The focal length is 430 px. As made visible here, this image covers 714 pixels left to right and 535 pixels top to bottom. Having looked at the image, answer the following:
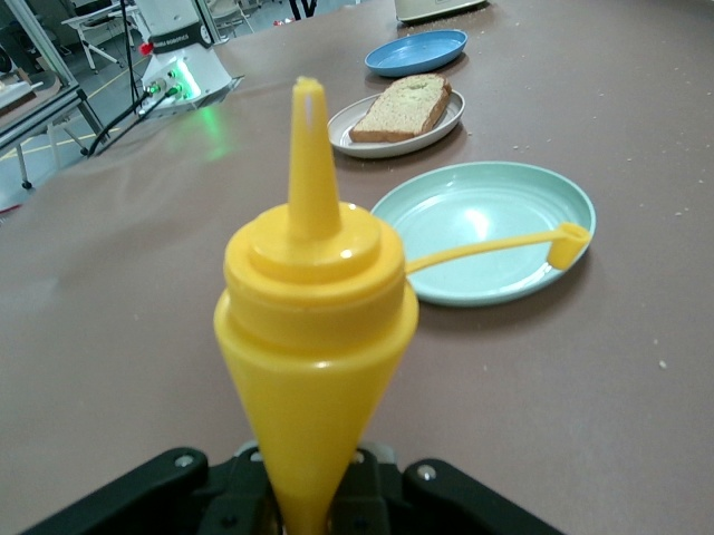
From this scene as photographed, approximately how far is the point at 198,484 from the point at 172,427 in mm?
251

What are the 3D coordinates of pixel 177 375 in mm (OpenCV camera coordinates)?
(-154, 90, 364)

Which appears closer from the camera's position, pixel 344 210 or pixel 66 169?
pixel 344 210

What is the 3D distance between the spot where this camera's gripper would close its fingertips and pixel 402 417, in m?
0.133

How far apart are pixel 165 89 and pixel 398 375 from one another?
95.7cm

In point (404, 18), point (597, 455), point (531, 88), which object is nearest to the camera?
point (597, 455)

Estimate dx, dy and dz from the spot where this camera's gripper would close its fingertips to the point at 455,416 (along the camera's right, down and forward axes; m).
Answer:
(0.072, 0.035, 0.113)

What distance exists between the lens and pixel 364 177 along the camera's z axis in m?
0.544

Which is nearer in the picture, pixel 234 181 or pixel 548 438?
pixel 548 438

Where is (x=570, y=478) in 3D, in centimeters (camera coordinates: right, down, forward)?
(11.4, 11.4, 23.2)

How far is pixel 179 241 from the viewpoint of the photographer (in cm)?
53.3

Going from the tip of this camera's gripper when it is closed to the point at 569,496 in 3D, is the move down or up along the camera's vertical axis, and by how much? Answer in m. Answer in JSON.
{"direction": "down", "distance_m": 0.061}

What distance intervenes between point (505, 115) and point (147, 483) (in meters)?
0.597

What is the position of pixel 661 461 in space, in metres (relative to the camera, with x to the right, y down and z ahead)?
(0.160, 0.103, 0.228)

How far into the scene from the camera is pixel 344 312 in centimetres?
8.3

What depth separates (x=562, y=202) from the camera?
0.388 m

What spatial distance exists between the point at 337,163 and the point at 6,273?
18.65 inches

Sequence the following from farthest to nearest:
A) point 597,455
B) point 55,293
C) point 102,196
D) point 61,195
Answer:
point 61,195 → point 102,196 → point 55,293 → point 597,455

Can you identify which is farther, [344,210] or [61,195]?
[61,195]

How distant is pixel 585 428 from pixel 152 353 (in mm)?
352

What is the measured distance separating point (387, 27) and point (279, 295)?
122.4cm

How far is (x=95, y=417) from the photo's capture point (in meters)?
0.350

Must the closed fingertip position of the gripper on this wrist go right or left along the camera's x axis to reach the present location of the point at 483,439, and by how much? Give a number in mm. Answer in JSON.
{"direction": "right", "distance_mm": 86}

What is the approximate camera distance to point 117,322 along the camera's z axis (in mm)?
439

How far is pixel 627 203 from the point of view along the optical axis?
15.30 inches

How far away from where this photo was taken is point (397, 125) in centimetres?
58.3

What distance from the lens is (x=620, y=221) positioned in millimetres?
373
